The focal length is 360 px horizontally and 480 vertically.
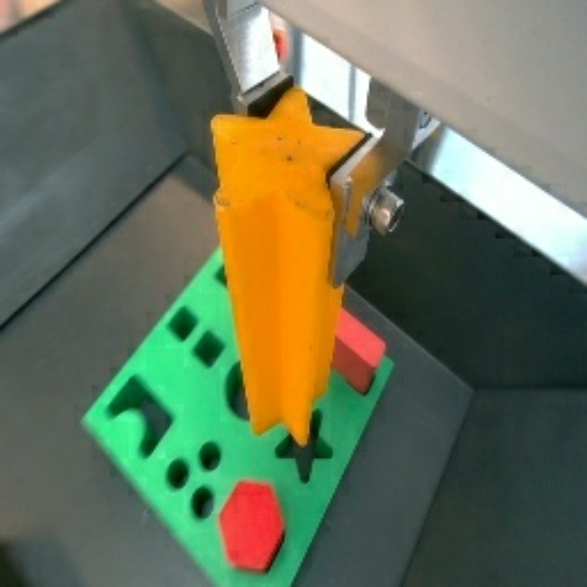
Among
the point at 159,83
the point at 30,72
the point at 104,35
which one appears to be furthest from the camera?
the point at 159,83

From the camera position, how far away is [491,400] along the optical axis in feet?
1.334

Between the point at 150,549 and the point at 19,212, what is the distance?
0.352 m

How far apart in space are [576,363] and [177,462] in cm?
39.4

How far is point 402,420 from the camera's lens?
41.3cm

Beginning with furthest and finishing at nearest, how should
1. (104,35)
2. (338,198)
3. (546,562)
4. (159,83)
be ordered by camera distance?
(159,83) → (104,35) → (546,562) → (338,198)

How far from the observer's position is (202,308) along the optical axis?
408 millimetres

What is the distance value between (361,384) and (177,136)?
41.6 centimetres

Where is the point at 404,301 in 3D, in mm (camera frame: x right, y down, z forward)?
(146, 7, 443)

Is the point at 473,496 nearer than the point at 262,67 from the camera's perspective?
No

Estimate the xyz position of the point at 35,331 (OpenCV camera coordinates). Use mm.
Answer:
(-316, 36, 445)

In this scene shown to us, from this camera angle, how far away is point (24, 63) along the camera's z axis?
45.7cm

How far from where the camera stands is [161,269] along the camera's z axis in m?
0.488

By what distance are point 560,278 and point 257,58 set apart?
0.325m

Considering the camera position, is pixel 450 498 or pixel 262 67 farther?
pixel 450 498

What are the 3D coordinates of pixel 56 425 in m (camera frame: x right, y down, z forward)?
(-0.260, 0.112, 0.399)

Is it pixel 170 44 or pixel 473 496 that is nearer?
pixel 473 496

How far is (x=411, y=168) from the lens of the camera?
0.375 metres

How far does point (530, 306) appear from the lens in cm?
35.1

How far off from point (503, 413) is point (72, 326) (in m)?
0.516

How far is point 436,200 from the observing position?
37.1cm

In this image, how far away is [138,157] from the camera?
0.536 metres

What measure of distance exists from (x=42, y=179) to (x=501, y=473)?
59.7 centimetres
